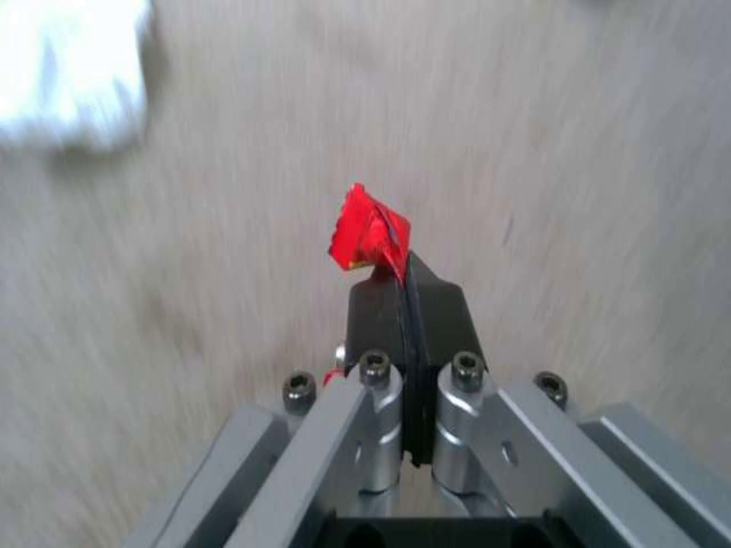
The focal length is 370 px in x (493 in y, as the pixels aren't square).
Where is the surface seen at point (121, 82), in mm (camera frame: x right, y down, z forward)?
(-128, -74, 193)

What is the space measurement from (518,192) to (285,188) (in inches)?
5.77

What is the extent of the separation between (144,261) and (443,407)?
0.177m

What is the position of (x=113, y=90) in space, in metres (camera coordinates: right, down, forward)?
(-0.131, -0.071, 0.192)

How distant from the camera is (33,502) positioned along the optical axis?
17.1 cm

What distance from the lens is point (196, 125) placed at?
23.5cm

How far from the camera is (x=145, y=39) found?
19.7 centimetres

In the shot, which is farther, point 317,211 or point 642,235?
point 642,235

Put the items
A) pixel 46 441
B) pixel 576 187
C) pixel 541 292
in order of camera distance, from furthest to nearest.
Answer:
pixel 576 187 > pixel 541 292 > pixel 46 441

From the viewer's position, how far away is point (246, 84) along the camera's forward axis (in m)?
0.244

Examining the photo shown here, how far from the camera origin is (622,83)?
29.3cm

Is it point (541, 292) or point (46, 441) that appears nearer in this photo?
point (46, 441)

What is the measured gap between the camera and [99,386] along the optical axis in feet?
0.599

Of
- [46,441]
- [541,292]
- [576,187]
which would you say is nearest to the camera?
[46,441]

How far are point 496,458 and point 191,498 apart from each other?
0.205 feet

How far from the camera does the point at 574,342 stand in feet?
0.742

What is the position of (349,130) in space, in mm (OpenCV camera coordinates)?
(-10, -68, 237)

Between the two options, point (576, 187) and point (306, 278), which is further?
point (576, 187)

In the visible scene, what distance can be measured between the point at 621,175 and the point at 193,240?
11.56 inches

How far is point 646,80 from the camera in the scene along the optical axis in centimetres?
29.4

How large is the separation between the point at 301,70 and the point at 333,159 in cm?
5.5

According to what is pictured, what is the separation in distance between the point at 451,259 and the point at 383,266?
0.092m

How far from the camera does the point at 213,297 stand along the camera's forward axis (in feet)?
0.652
